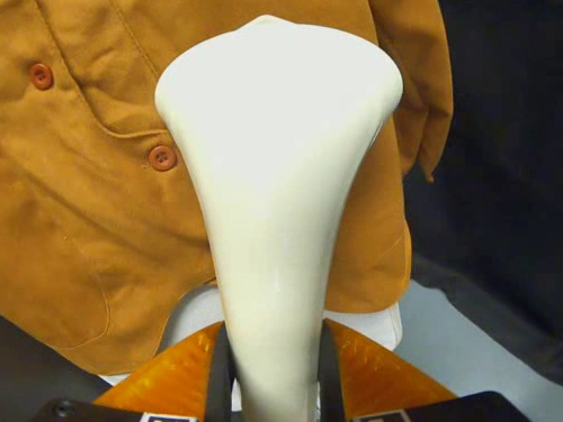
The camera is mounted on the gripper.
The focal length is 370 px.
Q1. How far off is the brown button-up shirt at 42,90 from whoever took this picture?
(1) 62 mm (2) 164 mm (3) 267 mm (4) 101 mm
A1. (2)

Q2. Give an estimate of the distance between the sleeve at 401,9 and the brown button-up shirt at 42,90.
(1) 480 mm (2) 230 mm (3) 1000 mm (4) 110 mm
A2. (2)

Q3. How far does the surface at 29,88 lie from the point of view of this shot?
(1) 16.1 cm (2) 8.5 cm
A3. (1)

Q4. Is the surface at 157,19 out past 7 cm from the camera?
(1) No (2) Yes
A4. (2)

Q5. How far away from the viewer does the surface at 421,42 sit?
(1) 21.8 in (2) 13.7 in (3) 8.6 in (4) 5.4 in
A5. (3)

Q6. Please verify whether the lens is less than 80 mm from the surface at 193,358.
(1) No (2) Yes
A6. (1)

